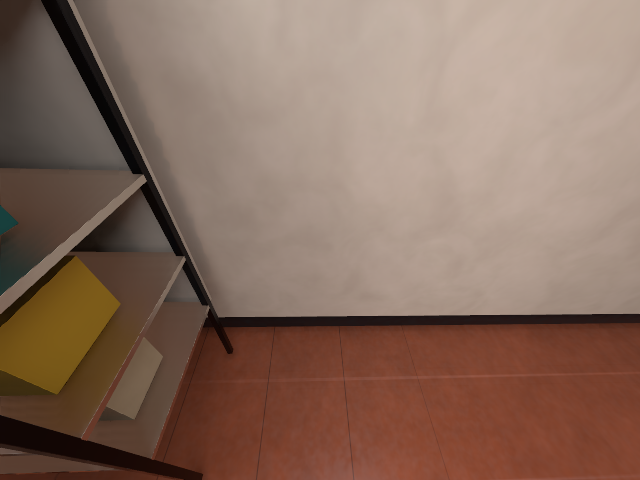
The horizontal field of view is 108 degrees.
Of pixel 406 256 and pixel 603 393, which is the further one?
pixel 603 393

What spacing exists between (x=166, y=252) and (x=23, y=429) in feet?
2.59

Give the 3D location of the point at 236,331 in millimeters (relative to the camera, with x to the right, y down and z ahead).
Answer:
(-760, 833, 2132)

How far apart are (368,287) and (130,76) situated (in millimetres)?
1748

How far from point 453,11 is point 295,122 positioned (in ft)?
2.17

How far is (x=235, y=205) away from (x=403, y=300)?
1509mm

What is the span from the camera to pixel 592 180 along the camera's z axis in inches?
49.33

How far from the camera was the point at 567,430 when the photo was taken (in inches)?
65.91

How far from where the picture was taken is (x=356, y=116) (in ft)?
3.31

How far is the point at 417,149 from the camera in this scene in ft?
3.65

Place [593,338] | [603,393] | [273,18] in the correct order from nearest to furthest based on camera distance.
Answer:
1. [273,18]
2. [603,393]
3. [593,338]

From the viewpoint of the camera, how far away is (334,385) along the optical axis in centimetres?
183.4

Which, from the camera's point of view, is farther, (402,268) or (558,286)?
(558,286)

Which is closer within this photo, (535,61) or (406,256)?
(535,61)

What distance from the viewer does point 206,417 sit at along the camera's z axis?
1.65m

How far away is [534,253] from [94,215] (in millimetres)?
2353

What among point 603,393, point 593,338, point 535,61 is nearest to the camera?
point 535,61

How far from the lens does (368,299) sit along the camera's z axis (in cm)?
192.9

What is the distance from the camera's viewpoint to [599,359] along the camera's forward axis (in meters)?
2.06

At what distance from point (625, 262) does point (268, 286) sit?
8.644ft

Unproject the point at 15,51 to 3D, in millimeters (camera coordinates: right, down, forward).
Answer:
(-879, -544, 676)

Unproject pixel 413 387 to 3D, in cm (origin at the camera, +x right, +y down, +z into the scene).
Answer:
(73.6, 116.2, 184.4)

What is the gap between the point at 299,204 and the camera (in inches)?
51.07
